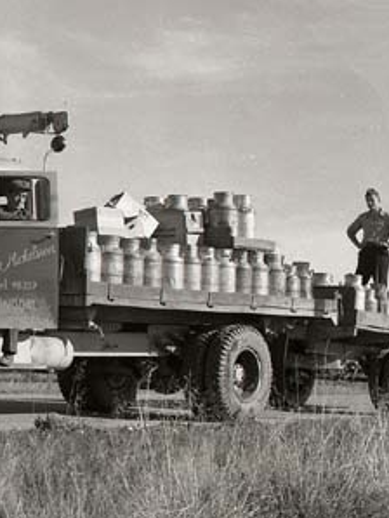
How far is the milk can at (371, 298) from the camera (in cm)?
1528.1
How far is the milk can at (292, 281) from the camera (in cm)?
1423.4
